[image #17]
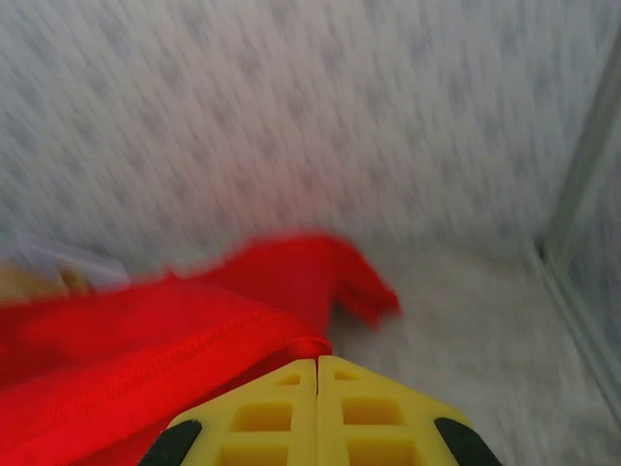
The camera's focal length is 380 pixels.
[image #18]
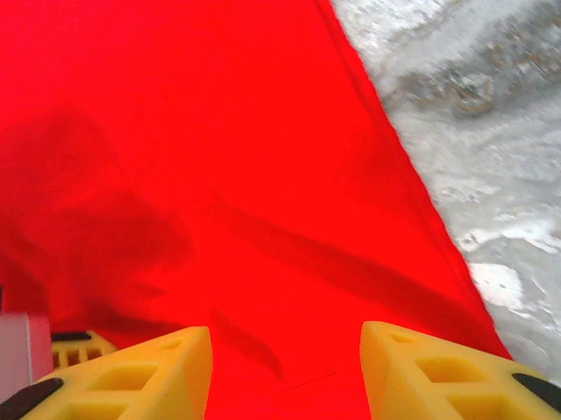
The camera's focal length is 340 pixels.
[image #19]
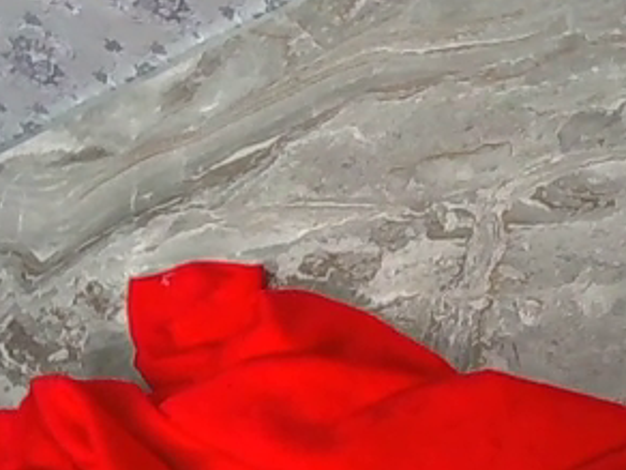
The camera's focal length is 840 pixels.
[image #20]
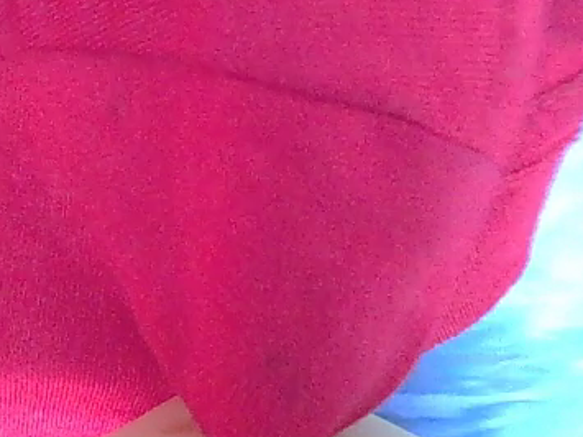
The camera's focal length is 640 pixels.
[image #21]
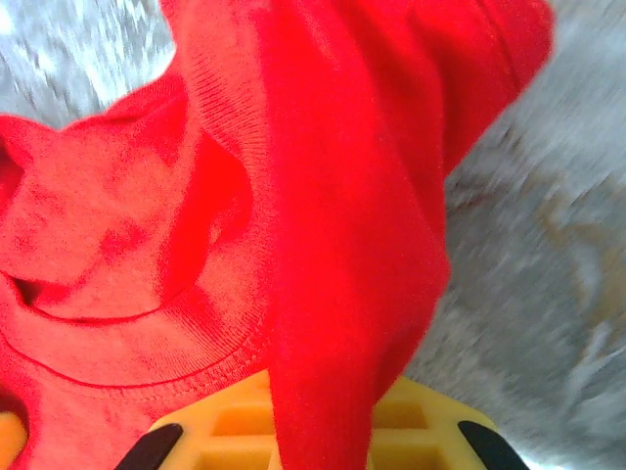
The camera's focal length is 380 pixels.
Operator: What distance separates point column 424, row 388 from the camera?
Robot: 7.5 cm.
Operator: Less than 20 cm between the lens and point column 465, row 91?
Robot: Yes.
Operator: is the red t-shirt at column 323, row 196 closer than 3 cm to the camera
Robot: No.
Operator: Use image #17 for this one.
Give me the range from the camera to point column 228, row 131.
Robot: 59.6 cm.
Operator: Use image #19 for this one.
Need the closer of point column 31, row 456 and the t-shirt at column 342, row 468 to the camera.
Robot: The t-shirt at column 342, row 468.
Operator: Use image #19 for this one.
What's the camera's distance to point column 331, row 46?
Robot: 53.0 cm.
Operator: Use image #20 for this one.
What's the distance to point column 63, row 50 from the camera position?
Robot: 10.1 cm.
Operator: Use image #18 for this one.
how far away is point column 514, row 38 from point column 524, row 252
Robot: 11.0 cm.
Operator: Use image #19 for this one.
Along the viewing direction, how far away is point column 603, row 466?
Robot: 27.1 cm.
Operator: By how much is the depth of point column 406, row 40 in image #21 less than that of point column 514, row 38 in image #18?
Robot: 9.0 cm.
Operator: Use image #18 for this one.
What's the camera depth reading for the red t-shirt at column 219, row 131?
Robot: 23.2 cm.
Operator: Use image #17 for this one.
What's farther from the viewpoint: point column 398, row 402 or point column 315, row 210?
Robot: Point column 315, row 210.
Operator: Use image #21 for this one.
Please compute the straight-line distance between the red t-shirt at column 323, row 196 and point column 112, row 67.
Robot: 13.7 cm.
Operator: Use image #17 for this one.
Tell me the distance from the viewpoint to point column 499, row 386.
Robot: 50.1 cm.
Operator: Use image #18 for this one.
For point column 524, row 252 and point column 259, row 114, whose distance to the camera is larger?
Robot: Point column 259, row 114.
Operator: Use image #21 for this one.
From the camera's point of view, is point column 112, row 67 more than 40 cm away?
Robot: No.
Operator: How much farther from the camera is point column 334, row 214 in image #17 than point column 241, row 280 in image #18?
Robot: 48.1 cm.
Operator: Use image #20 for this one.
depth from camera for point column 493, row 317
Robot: 16.4 cm.
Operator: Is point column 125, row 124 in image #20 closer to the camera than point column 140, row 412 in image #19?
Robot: Yes.
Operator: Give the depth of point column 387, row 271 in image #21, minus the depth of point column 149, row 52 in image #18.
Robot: -18.9 cm.
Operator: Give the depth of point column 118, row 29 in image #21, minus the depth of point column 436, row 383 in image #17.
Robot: -36.1 cm.
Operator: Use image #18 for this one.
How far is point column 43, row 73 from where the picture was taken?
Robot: 28.6 cm.
